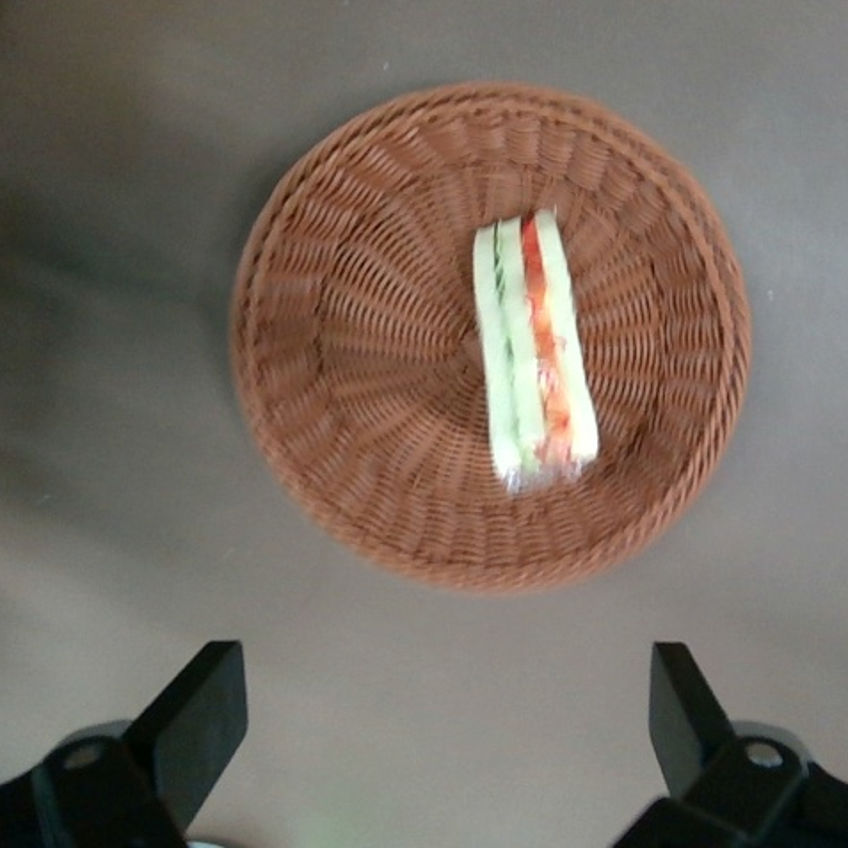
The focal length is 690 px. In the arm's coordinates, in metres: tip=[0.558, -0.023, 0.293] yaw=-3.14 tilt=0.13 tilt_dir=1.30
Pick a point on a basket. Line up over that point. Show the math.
Basket: at (360, 372)
Going straight down, the gripper lands at: (490, 431)
Gap right in the picture ≈ -0.089 m
Gap up in the picture ≈ 0.006 m
Picture right, in the arm's axes = (cos(yaw), sin(yaw)) = (cos(-3.14), sin(-3.14)) = (-1.000, -0.002)
Picture up, in the arm's axes = (-sin(yaw), cos(yaw)) = (0.002, -1.000)
Move = gap right × picture right + gap up × picture up = -0.089 × (-1.000, -0.002) + 0.006 × (0.002, -1.000) = (0.089, -0.006) m
New position = tip + move = (0.558, -0.023) + (0.089, -0.006) = (0.647, -0.029) m
Distance to move = √(0.089² + (-0.006)²) = 0.089 m
Lined up before moving (within 0.02 m)? 0.089 ≥ 0.02, so no
